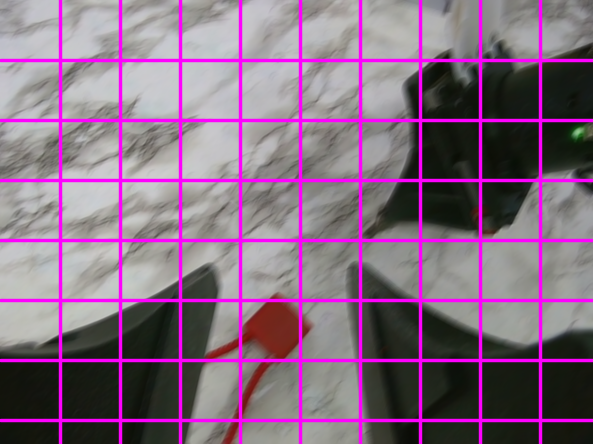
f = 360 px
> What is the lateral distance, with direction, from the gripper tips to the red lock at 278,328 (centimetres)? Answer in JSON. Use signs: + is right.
{"right_cm": -0.6}
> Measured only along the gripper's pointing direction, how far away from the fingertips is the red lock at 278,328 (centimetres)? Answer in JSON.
{"answer_cm": 1.6}
